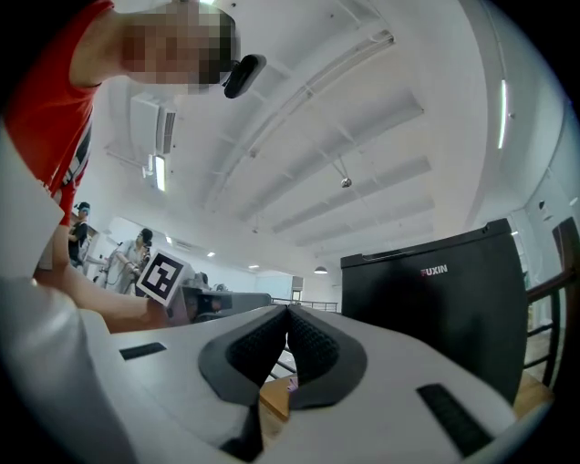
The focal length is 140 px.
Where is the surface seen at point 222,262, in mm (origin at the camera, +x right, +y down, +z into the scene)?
(-2620, 1212, 5003)

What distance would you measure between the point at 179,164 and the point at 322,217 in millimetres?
4201

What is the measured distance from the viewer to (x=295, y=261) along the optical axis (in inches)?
231.42

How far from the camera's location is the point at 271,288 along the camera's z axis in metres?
5.38

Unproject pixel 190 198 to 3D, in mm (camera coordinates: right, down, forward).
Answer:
(-3068, -1046, 3636)

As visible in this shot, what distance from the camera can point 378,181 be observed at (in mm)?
2979

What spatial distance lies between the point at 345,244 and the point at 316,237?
1.27 m

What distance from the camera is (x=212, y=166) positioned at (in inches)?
106.50

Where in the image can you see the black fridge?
(445,314)

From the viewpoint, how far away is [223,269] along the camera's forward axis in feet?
16.43

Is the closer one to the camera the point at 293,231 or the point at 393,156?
the point at 393,156

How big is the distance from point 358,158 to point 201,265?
598.5 cm

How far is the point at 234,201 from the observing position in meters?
3.84

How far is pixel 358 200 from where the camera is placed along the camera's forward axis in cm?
351.4

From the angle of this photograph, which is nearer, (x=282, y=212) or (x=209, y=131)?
(x=209, y=131)

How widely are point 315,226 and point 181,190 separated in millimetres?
4419

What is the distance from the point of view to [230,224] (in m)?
4.67

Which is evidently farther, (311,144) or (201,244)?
(201,244)
